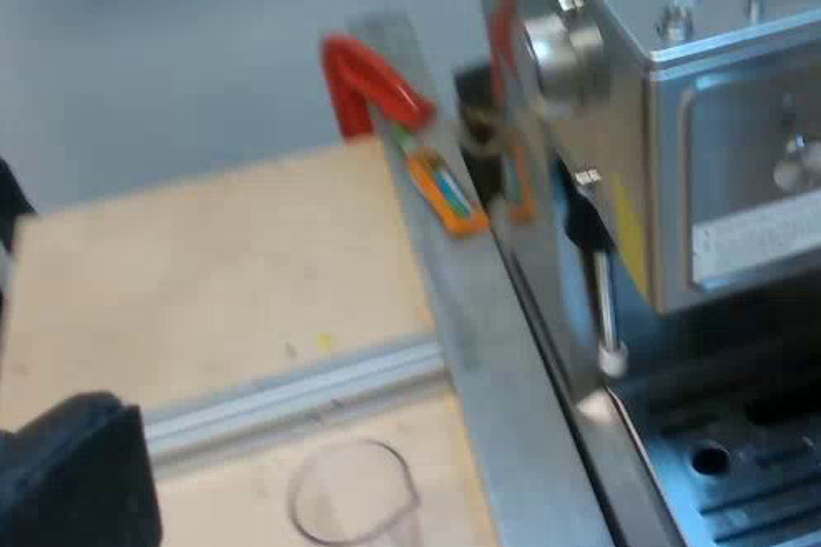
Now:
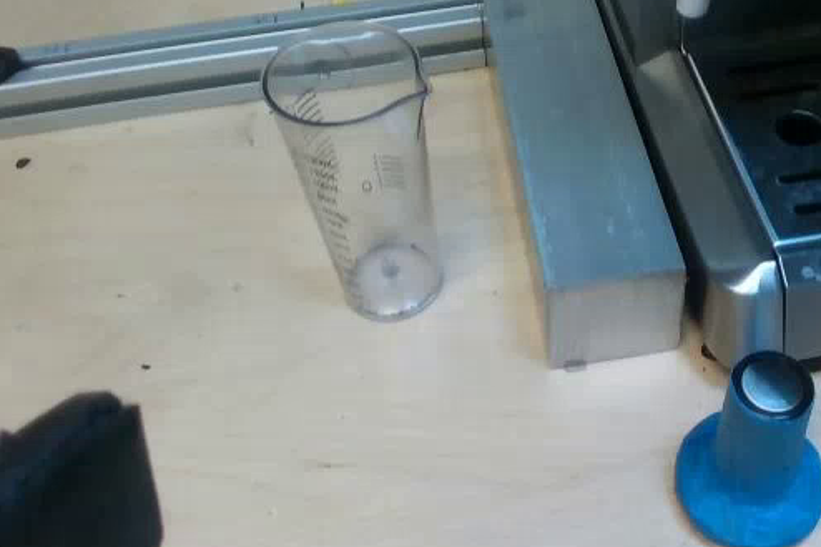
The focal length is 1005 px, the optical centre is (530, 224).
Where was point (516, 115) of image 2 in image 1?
[484, 467]
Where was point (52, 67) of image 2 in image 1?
hidden
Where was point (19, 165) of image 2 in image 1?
hidden
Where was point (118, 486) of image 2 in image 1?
on the gripper
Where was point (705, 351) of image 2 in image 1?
out of view
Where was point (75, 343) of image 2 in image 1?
out of view
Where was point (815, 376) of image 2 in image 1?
out of view
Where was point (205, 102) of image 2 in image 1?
[219, 458]
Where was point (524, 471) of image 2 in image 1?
out of view
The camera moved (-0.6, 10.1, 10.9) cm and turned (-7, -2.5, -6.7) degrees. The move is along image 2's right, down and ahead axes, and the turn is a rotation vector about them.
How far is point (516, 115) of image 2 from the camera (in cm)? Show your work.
In image 1: (484, 467)
Lens distortion: small
With the camera's turn undone = (484, 467) rotated by (7, 2.5, 6.7) degrees = (508, 336)
Disparity in y = 336 - 115 = 221 px
Pixels from centre = 336 - 224 = 112 px
Depth = (focal length * move down - pixels from centre * move ahead) / disparity = (1005 * 10.1 - 112 * 10.9) / 221 = (10150.5 - 1220.8) / 221 = 8929.7 / 221 = 40.4 cm
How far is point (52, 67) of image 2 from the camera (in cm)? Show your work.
In image 1: hidden, so can't triangulate
Depth ≈ 48.2 cm
